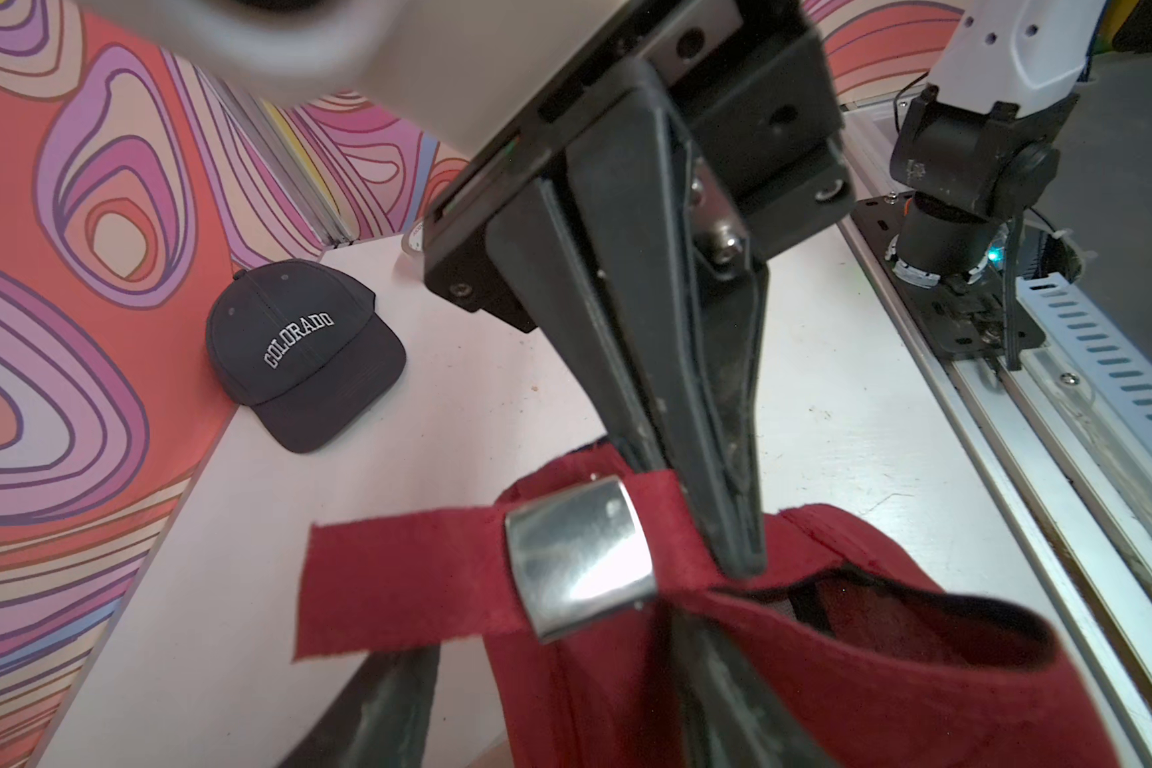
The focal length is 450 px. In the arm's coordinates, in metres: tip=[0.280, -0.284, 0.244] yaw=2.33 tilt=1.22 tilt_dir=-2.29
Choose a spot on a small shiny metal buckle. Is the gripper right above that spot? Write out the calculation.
Small shiny metal buckle: at (573, 537)
Spot straight below the gripper: (551, 614)
Gap right in the image ~ 0.013 m
Gap up in the image ~ 0.001 m
Image right, in the arm's axes = (cos(yaw), sin(yaw)) = (cos(2.33), sin(2.33)) = (-0.688, 0.725)
Image up, in the arm's axes = (-sin(yaw), cos(yaw)) = (-0.725, -0.688)
Move = gap right * image right + gap up * image up = 0.013 * (-0.688, 0.725) + 0.001 * (-0.725, -0.688) = (-0.010, 0.009) m
Target = tip + move = (0.280, -0.284) + (-0.010, 0.009) = (0.270, -0.275) m
Distance to move = sqrt((-0.010)**2 + 0.009**2) = 0.013 m
Lined up (within 0.02 m)? 0.013 < 0.02, so yes
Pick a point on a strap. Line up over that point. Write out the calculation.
Strap: at (404, 580)
Spot straight below the gripper: (551, 614)
Gap right in the image ~ -0.008 m
Gap up in the image ~ -0.006 m (measured parallel to the ground, though from here the point appears above the landing spot)
Image right, in the arm's axes = (cos(yaw), sin(yaw)) = (cos(2.33), sin(2.33)) = (-0.688, 0.725)
Image up, in the arm's axes = (-sin(yaw), cos(yaw)) = (-0.725, -0.688)
Move = gap right * image right + gap up * image up = -0.008 * (-0.688, 0.725) + (-0.006) * (-0.725, -0.688) = (0.010, -0.002) m
Target = tip + move = (0.280, -0.284) + (0.010, -0.002) = (0.290, -0.286) m
Distance to move = sqrt(0.010**2 + (-0.002)**2) = 0.010 m
Lined up to begin with (within 0.02 m)? 0.010 < 0.02, so yes
